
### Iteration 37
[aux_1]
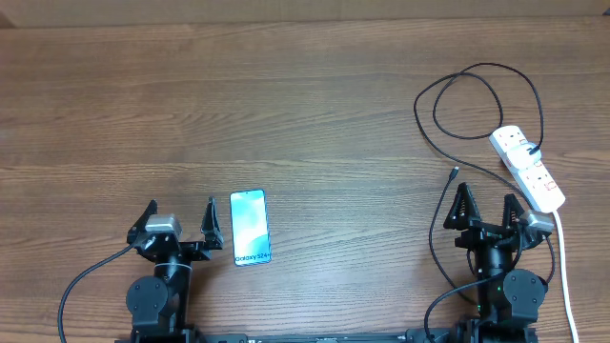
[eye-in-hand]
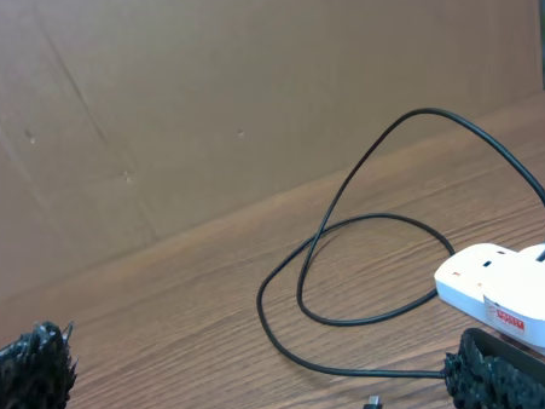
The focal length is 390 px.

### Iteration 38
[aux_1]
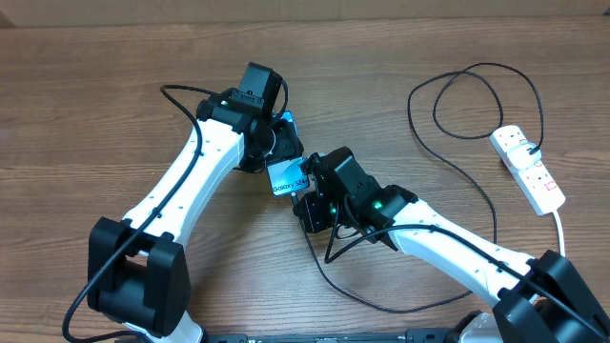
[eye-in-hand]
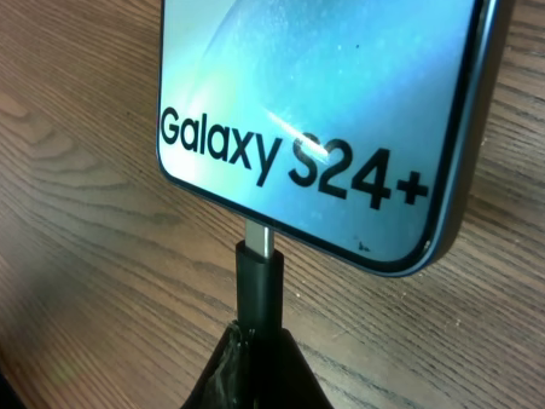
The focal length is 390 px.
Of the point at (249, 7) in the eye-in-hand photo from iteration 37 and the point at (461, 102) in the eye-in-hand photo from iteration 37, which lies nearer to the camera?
the point at (249, 7) in the eye-in-hand photo from iteration 37

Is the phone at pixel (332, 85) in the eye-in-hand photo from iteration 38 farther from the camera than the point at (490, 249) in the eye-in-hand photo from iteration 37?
no

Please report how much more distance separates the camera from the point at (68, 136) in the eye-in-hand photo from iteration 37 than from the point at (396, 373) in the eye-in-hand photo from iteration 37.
30.7 centimeters

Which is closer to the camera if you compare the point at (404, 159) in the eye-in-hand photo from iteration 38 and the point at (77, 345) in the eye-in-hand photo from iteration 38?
the point at (404, 159) in the eye-in-hand photo from iteration 38

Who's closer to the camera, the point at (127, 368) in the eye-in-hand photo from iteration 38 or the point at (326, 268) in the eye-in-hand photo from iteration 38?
the point at (326, 268) in the eye-in-hand photo from iteration 38

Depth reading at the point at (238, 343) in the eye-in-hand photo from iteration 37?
37.7 centimeters

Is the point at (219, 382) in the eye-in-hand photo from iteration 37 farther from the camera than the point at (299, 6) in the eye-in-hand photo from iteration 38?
yes

